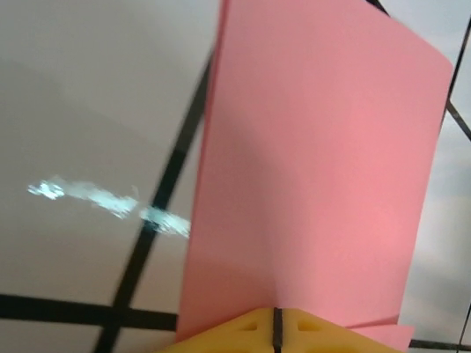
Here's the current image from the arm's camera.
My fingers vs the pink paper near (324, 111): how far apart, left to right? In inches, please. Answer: right by 0.5
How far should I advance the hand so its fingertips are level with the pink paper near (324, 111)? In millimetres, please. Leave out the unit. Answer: 29
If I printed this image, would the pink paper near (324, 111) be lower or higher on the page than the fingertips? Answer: higher
